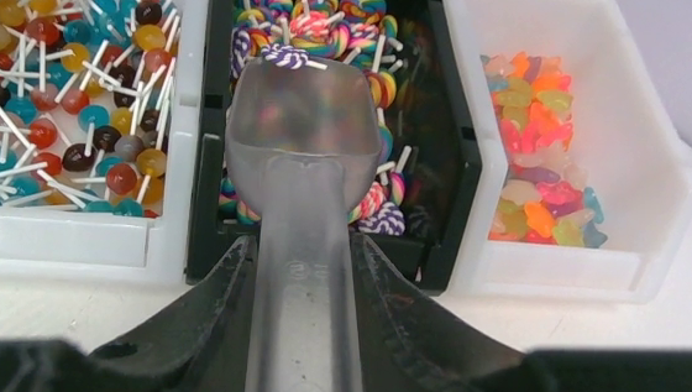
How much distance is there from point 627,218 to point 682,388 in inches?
12.19

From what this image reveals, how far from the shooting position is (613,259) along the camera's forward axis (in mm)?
279

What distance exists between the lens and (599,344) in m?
0.313

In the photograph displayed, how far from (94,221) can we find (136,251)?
0.022 m

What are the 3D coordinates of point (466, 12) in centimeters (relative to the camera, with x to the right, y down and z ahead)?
(6.5, -10.0, 29.3)

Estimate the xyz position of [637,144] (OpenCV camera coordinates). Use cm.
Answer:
(16.4, -2.9, 31.1)

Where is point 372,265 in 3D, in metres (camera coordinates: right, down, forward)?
(0.006, 0.015, 0.119)

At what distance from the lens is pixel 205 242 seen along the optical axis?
227mm

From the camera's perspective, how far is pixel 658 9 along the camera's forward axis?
14.65 inches

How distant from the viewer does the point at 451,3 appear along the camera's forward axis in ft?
0.962

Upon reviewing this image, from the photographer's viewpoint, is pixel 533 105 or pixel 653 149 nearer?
pixel 653 149

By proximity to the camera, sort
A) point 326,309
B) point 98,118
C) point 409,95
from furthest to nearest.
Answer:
point 409,95 > point 98,118 > point 326,309

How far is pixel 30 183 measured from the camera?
0.791ft

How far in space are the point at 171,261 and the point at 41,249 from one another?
5.3 cm

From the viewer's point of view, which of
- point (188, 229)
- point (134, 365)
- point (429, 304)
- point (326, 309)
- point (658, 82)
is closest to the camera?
point (134, 365)

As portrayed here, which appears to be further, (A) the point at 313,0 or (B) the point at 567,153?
(B) the point at 567,153

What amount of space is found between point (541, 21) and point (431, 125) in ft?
0.451

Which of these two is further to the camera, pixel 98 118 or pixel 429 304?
pixel 98 118

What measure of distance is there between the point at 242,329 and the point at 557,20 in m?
0.330

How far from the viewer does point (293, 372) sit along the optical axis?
0.349 feet

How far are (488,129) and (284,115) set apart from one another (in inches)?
4.83

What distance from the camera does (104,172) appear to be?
25.4 cm

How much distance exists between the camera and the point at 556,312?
0.314 m
